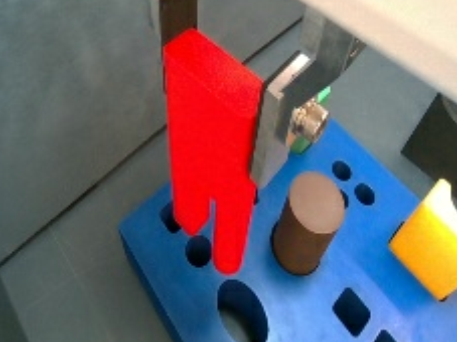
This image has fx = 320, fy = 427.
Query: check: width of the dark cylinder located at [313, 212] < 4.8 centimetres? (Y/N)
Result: Y
